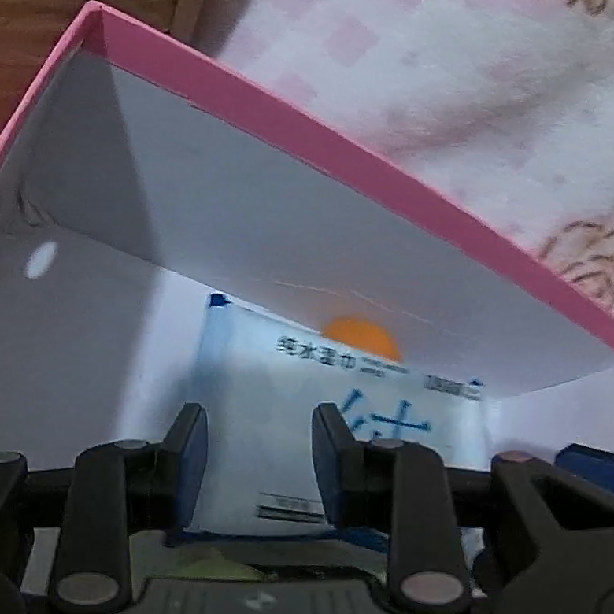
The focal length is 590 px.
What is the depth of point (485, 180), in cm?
20.8
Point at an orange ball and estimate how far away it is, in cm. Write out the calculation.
Location: (368, 333)
Edge pixels: (329, 322), (399, 348)
Size in the image = √((399 - 329)² + (348 - 322)²) = 75 px
Physical size ≈ 3.2 cm
Depth = focal length · physical size / size in the image = 590 · 3.2 / 75 = 25.2 cm
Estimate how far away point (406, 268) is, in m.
0.205
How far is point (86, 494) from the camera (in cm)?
8.2
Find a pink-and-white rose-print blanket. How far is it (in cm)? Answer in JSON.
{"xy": [604, 17], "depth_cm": 15.2}
